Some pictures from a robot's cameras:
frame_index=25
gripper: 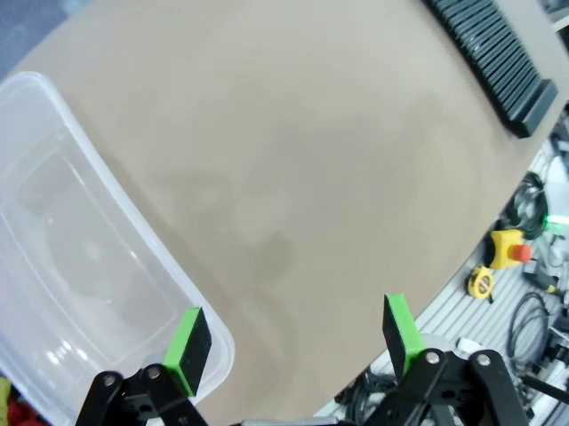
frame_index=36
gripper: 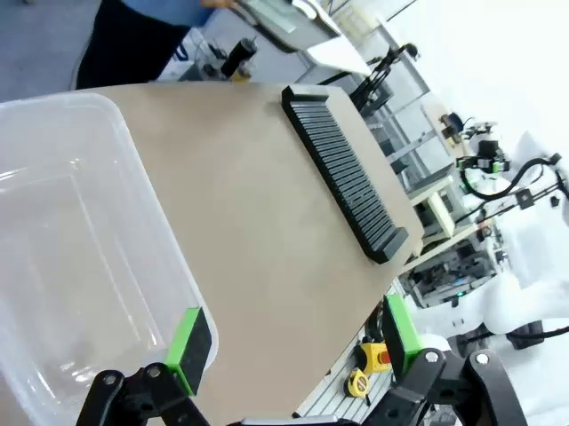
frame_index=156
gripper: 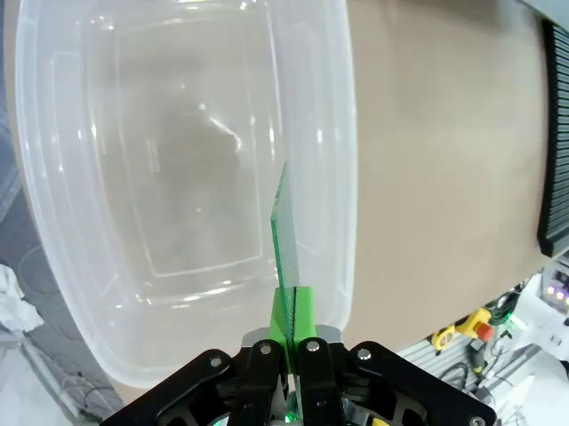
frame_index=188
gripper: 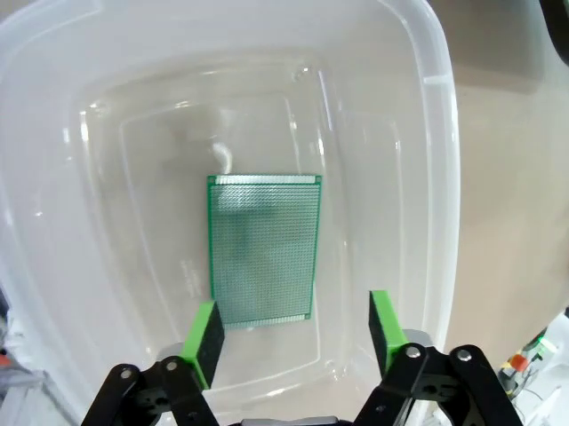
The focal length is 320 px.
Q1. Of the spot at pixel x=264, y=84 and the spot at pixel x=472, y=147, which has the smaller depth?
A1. The spot at pixel x=264, y=84.

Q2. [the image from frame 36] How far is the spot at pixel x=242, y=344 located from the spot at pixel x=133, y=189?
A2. 0.256 metres.

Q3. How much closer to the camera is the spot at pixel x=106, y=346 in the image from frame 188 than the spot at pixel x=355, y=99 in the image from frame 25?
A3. 0.152 metres.

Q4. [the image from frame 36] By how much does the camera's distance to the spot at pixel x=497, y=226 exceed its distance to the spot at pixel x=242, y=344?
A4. 1.750 metres.

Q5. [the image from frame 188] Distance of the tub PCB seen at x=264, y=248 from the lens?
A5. 0.233 metres.

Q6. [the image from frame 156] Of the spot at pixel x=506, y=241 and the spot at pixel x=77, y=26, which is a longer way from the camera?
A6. The spot at pixel x=506, y=241.

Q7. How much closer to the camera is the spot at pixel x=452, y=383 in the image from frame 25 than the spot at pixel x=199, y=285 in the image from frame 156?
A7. 0.227 metres.

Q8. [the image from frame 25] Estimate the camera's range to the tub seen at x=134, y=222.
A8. 0.311 metres.

